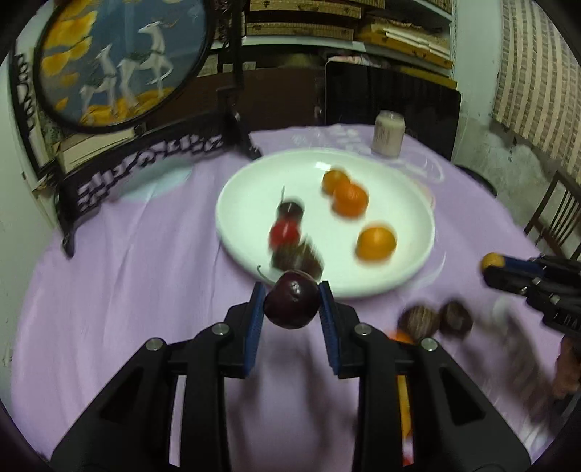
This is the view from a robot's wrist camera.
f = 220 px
camera-to-pixel (133, 217) minus camera-to-pixel (323, 313)?
a) 0.041 m b) 0.086 m c) 0.179 m
Answer: c
What distance is pixel (194, 227) from the camera at?
a) 0.141 m b) 0.486 m c) 0.262 m
Answer: c
How far is pixel (390, 208) from where the picture was taken?
a) 0.281 m b) 0.452 m
Answer: a
Next, the distance between pixel (394, 154) and pixel (383, 337).
a) 0.236 m b) 0.436 m
Answer: b
For pixel (394, 154) and pixel (383, 337), whose distance to the camera is larger?
a) pixel (394, 154) b) pixel (383, 337)
Answer: a
Estimate the camera's range to pixel (322, 315).
a) 0.051 m b) 0.102 m c) 0.072 m d) 0.036 m
Answer: b
How far is pixel (133, 217) located from pixel (322, 315)?
a) 0.195 m b) 0.316 m
Answer: b
how far between pixel (194, 227) and pixel (323, 313)
a) 0.099 m b) 0.216 m
Answer: b
